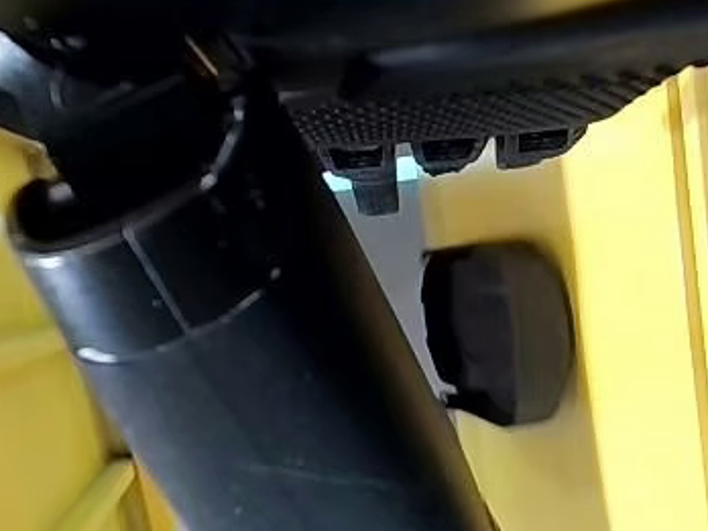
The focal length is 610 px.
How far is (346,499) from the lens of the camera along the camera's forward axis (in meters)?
0.067

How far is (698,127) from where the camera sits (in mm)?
251

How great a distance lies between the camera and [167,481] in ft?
0.227

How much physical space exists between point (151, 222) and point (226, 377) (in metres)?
0.016

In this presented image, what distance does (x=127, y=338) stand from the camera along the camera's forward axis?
0.059 meters

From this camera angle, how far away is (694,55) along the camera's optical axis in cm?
6.5

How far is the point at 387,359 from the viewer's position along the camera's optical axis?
6.7 centimetres

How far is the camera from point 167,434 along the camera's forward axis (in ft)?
0.209

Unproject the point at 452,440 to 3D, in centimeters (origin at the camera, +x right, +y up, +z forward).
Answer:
(1.3, -2.3, 7.8)

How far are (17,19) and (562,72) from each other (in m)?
0.052

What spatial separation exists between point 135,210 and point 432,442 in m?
0.042

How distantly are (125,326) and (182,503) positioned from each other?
0.026 metres

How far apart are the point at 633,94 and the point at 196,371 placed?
0.062 meters

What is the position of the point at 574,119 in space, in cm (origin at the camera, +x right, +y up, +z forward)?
(3.1, 2.0, 8.7)

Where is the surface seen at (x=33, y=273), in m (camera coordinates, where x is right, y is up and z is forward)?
(-0.030, -0.001, 0.059)

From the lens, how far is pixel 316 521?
68 millimetres

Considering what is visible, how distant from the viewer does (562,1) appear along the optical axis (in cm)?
5.4

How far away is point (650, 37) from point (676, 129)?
9.16 inches
